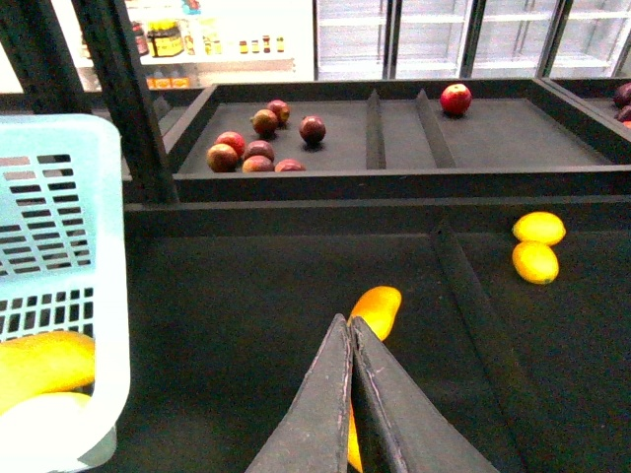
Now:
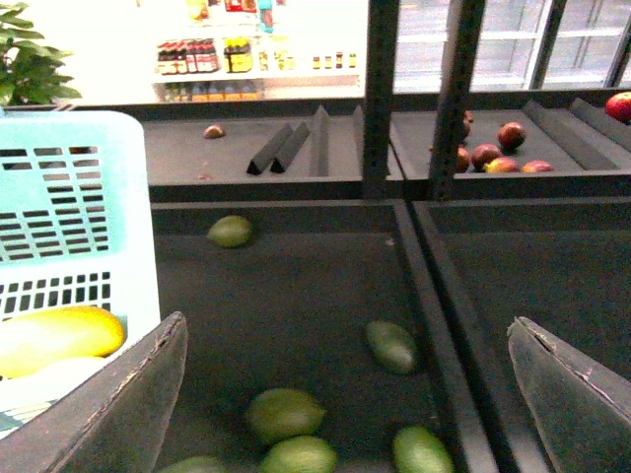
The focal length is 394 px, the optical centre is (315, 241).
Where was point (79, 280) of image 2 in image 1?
[59, 298]
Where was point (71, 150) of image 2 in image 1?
[40, 159]
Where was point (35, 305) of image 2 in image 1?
[7, 330]
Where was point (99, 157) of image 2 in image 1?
[72, 165]
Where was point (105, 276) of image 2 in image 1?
[87, 293]
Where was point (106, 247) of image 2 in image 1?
[89, 262]
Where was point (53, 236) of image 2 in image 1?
[28, 251]
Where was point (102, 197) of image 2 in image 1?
[79, 209]
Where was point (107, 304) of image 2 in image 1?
[90, 326]
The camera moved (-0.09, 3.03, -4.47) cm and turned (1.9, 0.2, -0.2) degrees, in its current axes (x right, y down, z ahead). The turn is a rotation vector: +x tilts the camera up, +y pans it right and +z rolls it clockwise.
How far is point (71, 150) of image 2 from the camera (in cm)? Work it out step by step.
Match in image 1: (40, 159)
Lens distortion: small
Corrected for the turn = (40, 159) rotated by (-1.9, -0.2, 0.2) degrees = (40, 171)
Shift in x = 40 - 71 = -31 px
Pixels from centre = 40 - 315 = -275 px
Depth = (focal length * move right - pixels from centre * move ahead) / shift = (394 * (-0.09) - (-275) * (-4.47)) / (-31) = (-35.46 - 1229.25) / (-31) = -1264.71 / (-31) = 40.8 cm
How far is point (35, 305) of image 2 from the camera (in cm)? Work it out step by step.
Match in image 1: (7, 330)
Lens distortion: small
Corrected for the turn = (7, 330) rotated by (-1.9, -0.2, 0.2) degrees = (2, 343)
Shift in y = 343 - 305 = 38 px
Pixels from centre = 343 - 241 = 102 px
Depth = (focal length * move down - pixels from centre * move ahead) / shift = (394 * 3.03 - 102 * (-4.47)) / 38 = (1193.82 - (-455.94)) / 38 = 1649.76 / 38 = 43.4 cm
